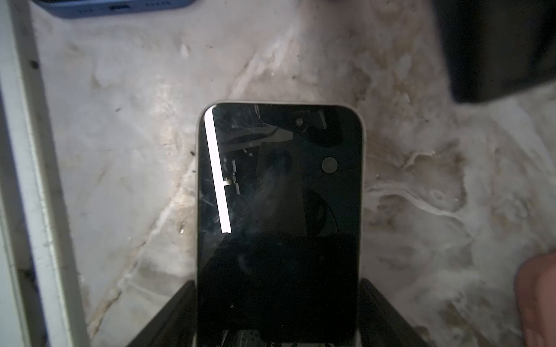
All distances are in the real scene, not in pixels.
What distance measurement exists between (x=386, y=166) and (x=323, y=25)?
72mm

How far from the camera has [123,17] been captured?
0.303ft

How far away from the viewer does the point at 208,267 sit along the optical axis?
8.9 centimetres

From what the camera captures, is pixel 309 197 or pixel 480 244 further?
pixel 480 244

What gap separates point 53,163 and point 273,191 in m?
0.10

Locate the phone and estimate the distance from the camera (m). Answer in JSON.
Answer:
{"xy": [279, 213], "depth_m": 0.088}

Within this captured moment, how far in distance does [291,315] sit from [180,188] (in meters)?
0.07

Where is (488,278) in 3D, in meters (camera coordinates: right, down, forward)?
(0.113, 0.053, 0.111)

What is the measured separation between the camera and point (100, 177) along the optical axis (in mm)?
93

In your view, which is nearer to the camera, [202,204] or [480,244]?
[202,204]

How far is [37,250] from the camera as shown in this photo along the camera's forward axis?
9.2cm

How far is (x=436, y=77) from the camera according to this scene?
10.6 cm

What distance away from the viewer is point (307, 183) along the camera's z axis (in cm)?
8.8

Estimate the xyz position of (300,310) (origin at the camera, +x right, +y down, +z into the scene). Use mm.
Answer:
(10, 55, 90)

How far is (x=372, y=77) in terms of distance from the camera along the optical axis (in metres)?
0.10

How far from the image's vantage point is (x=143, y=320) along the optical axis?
9.6cm

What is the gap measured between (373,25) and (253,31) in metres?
0.06
